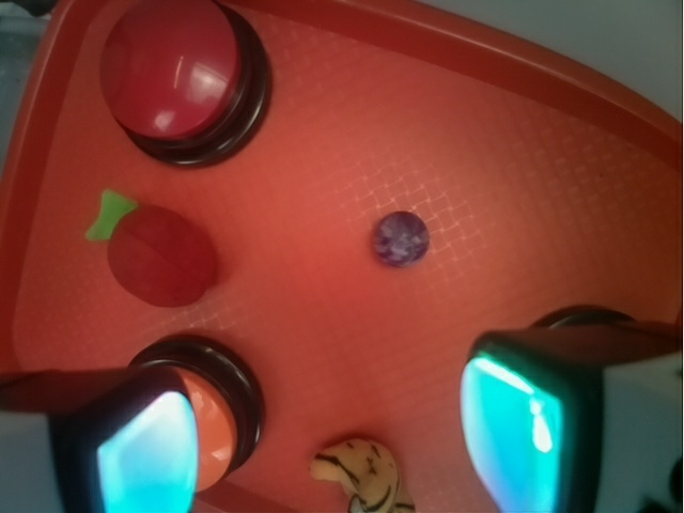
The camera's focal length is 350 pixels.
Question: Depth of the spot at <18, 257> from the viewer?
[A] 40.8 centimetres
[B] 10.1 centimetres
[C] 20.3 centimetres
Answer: C

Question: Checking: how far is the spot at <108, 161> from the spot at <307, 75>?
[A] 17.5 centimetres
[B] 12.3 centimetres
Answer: B

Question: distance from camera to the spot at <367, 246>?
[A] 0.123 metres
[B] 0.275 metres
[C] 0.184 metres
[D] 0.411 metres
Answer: C

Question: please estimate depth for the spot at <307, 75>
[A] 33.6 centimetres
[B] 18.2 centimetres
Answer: B

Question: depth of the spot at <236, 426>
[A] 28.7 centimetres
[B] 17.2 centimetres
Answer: B

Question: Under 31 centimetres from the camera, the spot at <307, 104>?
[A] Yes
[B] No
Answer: A

